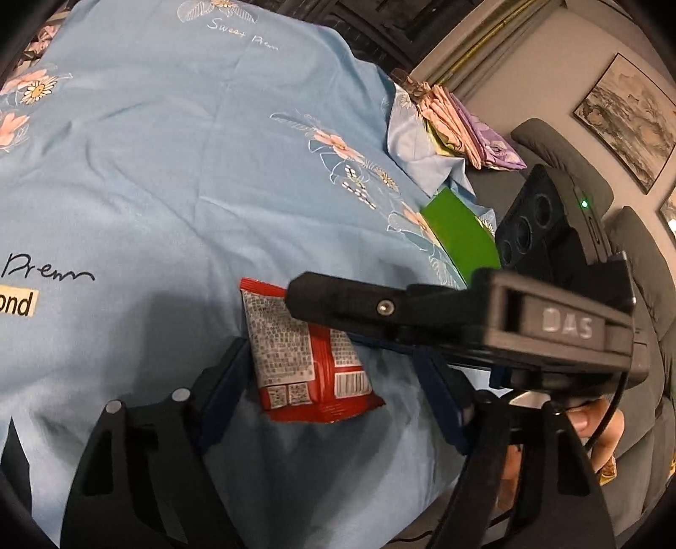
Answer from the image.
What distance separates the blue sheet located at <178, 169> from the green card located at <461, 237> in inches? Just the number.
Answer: 14.7
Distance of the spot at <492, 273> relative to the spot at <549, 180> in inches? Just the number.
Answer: 3.6
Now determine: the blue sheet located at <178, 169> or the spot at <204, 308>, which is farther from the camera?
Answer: blue sheet located at <178, 169>
